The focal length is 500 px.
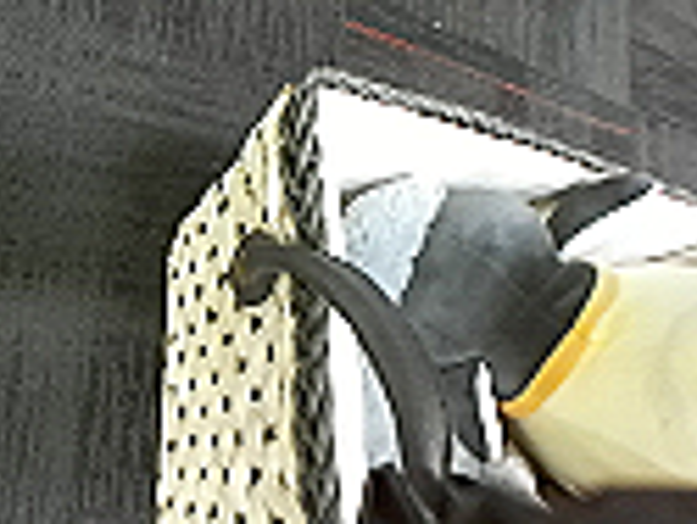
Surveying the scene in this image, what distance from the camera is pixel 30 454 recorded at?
41.5cm

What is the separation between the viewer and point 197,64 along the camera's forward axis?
1.778 feet

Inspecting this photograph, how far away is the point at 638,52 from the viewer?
1034 millimetres

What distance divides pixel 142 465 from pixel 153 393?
70 mm

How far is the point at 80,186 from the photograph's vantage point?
1.513 ft

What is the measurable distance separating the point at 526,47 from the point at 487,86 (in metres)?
0.129

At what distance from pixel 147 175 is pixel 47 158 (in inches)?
3.56

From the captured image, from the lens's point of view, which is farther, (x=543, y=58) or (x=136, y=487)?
(x=543, y=58)

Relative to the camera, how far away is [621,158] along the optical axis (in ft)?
3.179

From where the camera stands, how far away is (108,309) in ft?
1.516

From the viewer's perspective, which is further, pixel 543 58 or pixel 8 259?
pixel 543 58

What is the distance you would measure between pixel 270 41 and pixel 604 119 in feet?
2.185

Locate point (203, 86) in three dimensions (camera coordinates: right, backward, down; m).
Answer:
(-0.159, -0.543, -0.192)

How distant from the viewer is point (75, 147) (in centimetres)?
46.3

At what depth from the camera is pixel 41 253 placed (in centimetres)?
43.6

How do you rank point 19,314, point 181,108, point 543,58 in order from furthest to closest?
point 543,58 → point 181,108 → point 19,314

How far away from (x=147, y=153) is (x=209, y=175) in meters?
0.066

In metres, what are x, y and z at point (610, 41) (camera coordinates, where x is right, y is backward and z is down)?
(0.494, -0.987, -0.417)

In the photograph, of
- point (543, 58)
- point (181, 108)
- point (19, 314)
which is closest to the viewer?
point (19, 314)

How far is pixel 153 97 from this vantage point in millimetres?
510

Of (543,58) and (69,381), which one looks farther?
(543,58)

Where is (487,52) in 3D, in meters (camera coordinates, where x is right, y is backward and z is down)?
(0.216, -0.804, -0.326)

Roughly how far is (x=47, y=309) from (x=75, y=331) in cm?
3.1
